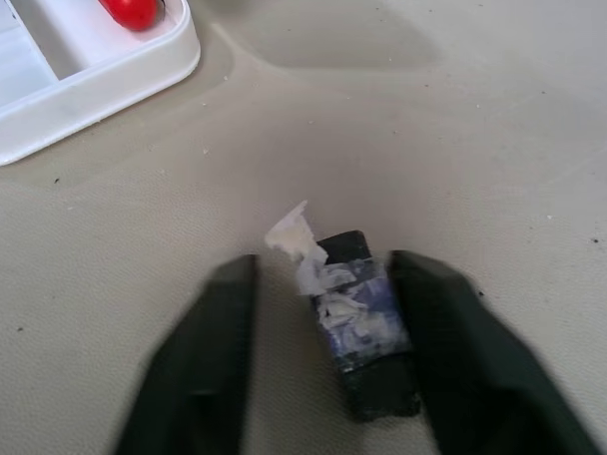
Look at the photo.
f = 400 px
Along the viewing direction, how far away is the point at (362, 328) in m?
0.079 m
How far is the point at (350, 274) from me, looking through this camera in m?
0.083 m
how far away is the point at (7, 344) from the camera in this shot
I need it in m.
0.087 m
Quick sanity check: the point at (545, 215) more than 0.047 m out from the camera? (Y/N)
Y
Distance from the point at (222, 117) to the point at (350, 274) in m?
0.068 m
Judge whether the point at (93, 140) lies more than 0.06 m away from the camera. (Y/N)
Y
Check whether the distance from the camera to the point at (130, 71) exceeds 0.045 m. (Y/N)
Y
